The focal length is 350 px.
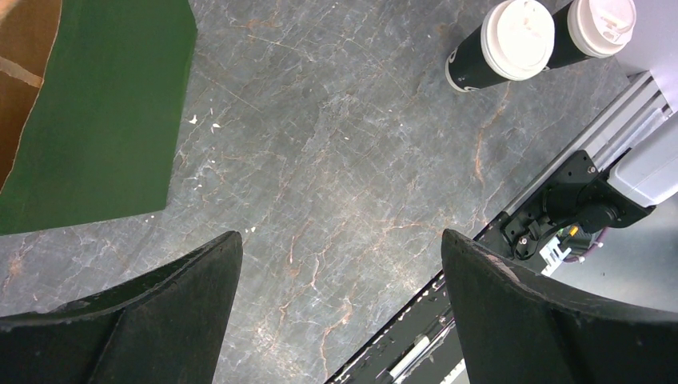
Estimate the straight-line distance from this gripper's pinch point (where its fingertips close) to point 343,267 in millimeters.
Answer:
306

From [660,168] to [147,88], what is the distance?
481mm

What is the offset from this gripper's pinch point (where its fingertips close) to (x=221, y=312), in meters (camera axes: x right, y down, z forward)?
(-0.041, 0.023, -0.028)

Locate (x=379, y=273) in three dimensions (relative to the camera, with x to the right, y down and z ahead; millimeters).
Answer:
(46, 106, 458)

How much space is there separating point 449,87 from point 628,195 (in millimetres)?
252

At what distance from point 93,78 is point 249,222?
0.258 meters

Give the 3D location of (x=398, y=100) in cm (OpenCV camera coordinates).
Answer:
(7.3, -12.5, 46.7)

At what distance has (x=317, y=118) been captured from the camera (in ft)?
1.433

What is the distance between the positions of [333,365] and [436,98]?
0.383 meters

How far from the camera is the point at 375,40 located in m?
0.458

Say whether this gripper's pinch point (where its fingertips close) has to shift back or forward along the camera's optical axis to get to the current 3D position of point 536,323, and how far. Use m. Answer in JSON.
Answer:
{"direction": "back", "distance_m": 0.075}

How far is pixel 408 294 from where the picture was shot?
0.470 metres

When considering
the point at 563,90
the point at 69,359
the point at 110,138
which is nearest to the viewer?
the point at 69,359

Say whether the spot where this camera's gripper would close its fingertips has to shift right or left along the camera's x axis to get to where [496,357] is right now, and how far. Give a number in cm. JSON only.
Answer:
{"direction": "right", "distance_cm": 4.4}

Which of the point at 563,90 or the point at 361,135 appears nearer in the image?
the point at 361,135

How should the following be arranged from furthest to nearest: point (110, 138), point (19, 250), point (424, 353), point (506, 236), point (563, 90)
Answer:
point (563, 90)
point (506, 236)
point (424, 353)
point (19, 250)
point (110, 138)

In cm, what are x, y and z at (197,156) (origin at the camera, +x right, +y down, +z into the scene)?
(-16.9, -4.2, 39.8)

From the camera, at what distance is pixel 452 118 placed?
49.0 centimetres

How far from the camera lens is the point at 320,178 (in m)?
0.437

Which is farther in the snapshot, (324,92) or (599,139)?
(599,139)

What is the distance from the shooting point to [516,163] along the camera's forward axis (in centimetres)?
51.9

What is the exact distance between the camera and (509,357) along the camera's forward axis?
0.284ft

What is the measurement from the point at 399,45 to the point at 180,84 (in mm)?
283

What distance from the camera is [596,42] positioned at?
0.421 m

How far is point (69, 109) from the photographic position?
0.157m

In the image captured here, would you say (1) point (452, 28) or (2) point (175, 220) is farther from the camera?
(1) point (452, 28)

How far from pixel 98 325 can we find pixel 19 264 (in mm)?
412
